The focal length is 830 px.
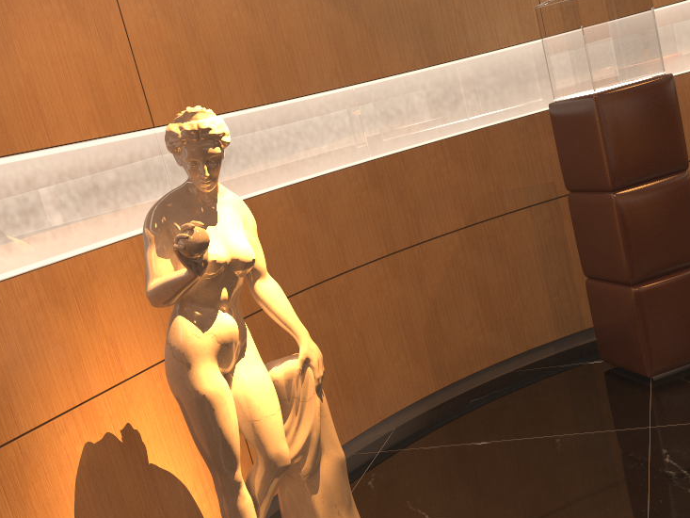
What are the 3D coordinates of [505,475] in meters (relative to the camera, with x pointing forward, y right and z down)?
(3.70, 0.71, 0.96)

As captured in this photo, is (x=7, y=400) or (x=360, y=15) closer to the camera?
(x=7, y=400)

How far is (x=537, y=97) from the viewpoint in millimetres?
4933

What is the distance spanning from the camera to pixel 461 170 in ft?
15.7

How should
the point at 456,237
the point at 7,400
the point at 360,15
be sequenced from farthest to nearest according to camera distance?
the point at 456,237 > the point at 360,15 > the point at 7,400

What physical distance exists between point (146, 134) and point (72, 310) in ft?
2.79

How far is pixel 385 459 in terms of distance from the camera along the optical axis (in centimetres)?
420

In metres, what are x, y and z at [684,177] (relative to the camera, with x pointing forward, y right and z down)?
(4.25, 1.70, -0.41)

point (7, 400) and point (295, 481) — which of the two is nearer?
point (7, 400)

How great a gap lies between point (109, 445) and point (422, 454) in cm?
168

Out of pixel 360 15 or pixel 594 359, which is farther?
pixel 594 359

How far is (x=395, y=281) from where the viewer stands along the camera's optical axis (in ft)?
14.9

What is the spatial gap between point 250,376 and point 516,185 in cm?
258

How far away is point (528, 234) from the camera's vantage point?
4.97 meters

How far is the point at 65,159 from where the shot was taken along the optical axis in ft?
10.2

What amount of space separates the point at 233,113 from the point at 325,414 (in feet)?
5.22

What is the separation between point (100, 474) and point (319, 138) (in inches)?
80.1

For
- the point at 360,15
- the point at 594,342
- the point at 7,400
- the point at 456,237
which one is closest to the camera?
the point at 7,400

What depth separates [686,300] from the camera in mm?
4290

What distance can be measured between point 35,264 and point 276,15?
6.15 ft

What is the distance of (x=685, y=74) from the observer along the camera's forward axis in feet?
16.5

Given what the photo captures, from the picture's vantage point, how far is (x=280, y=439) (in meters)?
2.88

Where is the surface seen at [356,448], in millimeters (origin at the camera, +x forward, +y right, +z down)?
(4390, 60, 1005)
